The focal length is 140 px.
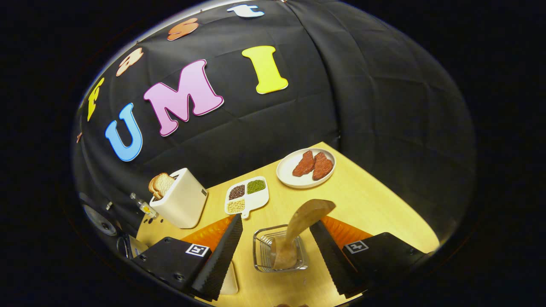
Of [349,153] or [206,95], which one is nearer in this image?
[206,95]

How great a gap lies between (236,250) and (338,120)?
35.42 inches

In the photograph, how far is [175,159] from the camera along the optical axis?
55.3 centimetres

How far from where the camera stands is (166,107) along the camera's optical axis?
446mm

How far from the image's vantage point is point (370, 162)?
2.378 ft

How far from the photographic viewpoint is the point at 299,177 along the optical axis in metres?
0.43

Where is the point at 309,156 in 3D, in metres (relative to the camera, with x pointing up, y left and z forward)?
(0.001, -0.128, 0.490)

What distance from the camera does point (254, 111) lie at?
1.987 feet

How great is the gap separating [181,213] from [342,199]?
0.48 meters

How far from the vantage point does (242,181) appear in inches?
19.87

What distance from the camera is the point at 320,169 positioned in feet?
1.32

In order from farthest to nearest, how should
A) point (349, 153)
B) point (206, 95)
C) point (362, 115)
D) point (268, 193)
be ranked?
point (349, 153) > point (362, 115) > point (206, 95) > point (268, 193)

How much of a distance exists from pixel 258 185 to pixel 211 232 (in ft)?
1.23

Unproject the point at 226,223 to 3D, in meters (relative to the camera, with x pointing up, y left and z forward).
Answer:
(-0.076, 0.048, 0.115)

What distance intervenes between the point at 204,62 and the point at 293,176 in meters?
0.70

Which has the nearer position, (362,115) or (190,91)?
(190,91)

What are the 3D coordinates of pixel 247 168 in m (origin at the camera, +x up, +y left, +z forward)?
(-0.069, 0.141, 0.703)

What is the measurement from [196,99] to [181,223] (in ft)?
1.88

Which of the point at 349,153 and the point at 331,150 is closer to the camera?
the point at 331,150

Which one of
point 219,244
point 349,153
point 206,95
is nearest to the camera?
point 219,244

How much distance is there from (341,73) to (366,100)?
21.8 centimetres

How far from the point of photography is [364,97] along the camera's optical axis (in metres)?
0.55

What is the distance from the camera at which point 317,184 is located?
0.36 meters
